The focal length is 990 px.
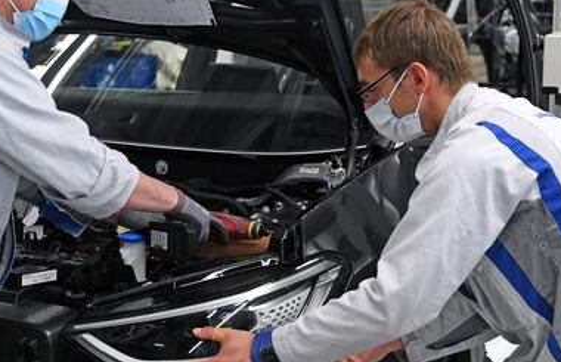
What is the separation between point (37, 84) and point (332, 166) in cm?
120

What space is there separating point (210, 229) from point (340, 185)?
34 cm

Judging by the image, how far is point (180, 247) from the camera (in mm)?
2306

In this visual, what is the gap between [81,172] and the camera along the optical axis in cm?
198

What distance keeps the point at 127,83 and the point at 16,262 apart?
3.89ft

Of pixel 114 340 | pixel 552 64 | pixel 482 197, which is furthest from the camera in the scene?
pixel 552 64

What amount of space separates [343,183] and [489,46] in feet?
9.37

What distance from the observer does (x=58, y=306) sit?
90.1 inches

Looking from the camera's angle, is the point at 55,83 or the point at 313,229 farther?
the point at 55,83

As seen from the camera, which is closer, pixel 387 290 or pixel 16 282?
pixel 387 290

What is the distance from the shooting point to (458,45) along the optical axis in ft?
6.60

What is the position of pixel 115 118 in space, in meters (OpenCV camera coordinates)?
(-0.57, -0.21, 3.38)

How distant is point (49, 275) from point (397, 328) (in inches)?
36.1

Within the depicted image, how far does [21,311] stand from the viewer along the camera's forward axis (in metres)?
2.25

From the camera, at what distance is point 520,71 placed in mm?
4160

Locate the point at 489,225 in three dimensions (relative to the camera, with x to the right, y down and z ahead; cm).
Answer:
(37, 8, 179)

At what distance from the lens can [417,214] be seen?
185cm

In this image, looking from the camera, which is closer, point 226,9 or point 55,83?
point 226,9

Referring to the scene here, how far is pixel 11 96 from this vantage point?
6.22 ft

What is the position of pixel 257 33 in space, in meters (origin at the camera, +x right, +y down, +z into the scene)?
(-0.06, -0.40, 2.71)

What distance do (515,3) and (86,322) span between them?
247 centimetres

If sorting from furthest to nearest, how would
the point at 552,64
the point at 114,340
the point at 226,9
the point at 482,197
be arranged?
the point at 552,64, the point at 226,9, the point at 114,340, the point at 482,197

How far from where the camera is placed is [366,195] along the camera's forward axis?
255 centimetres
